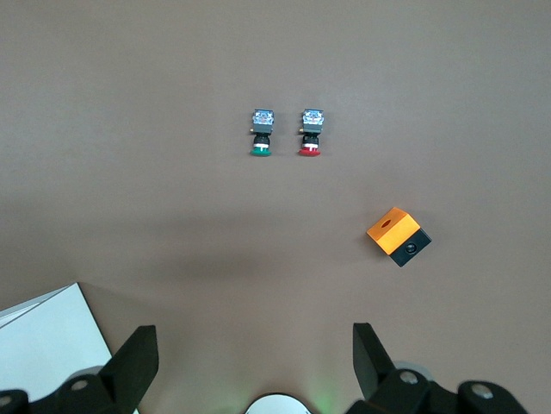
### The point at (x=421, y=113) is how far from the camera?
60.2 cm.

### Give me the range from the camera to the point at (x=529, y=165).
61.1 cm.

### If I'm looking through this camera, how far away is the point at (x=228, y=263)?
66.2 cm.

